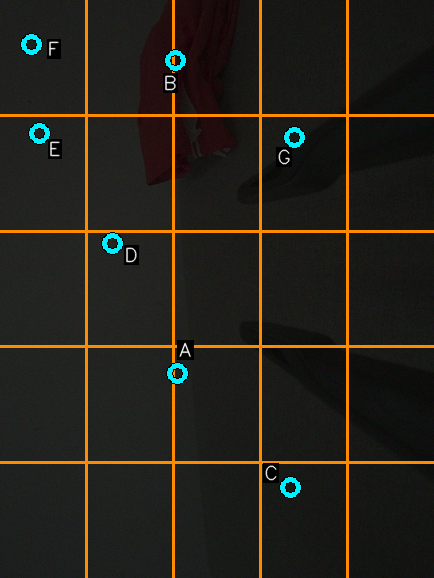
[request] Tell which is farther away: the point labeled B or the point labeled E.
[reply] The point labeled E
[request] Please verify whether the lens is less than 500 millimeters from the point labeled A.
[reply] Nope
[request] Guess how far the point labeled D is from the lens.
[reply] Around 593 millimeters
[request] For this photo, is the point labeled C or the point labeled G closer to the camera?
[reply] The point labeled G
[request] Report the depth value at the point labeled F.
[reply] Around 486 millimeters
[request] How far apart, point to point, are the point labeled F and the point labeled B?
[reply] Around 426 millimeters
